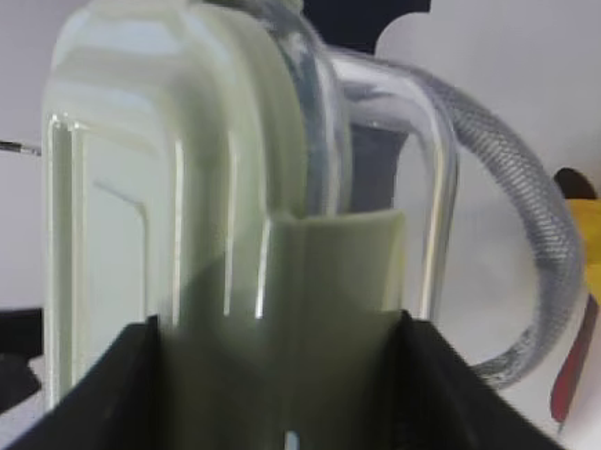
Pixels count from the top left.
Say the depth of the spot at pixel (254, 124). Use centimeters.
10 centimetres
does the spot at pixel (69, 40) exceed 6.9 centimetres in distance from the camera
yes
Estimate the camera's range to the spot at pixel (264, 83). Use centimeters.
10 centimetres
